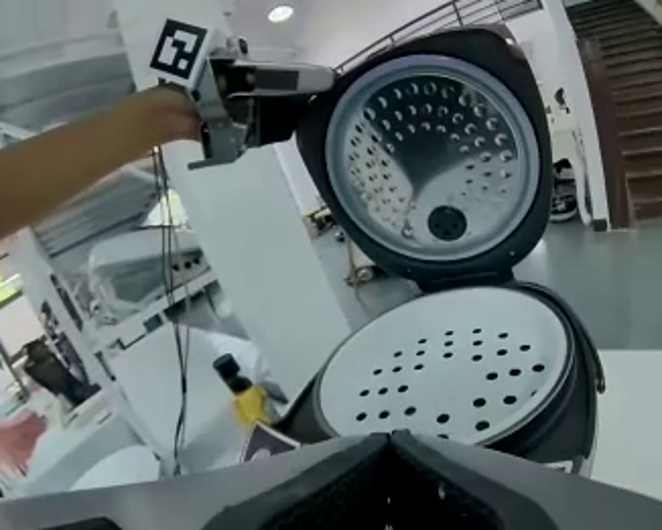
(1) Distance of the surface at <313, 98> from the lens, in cm? Return JSON.
Solution: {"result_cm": 32.8}
(2) Could you estimate how far the surface at <650, 289> is from the camera, in cm? Return JSON.
Solution: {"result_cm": 95.7}
(3) What's the camera's distance to the surface at <579, 222>, in cm? Return JSON.
Solution: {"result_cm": 190.3}
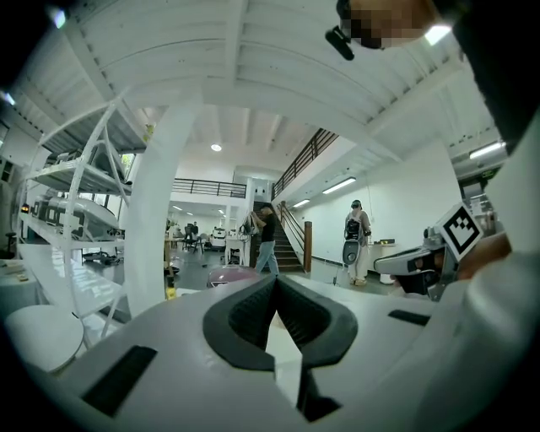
(4) Distance of the surface at <198, 222> from the lens, in cm? Return JSON.
Solution: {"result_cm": 638.9}
(5) Could you estimate how far the surface at <307, 260> is from the camera, in cm? Return JSON.
Solution: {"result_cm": 297.3}
(6) What's the camera's distance to the surface at <374, 156>, in cm? Return JSON.
Solution: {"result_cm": 217.0}
